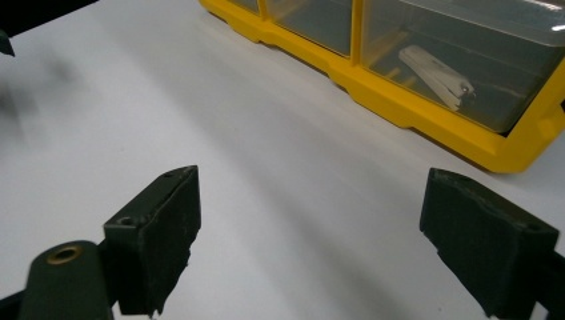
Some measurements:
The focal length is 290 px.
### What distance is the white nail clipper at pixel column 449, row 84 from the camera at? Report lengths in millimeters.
about 181 millimeters

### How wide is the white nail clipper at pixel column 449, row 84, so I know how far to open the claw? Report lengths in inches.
about 0.7 inches

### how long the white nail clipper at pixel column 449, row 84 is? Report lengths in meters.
about 0.049 meters

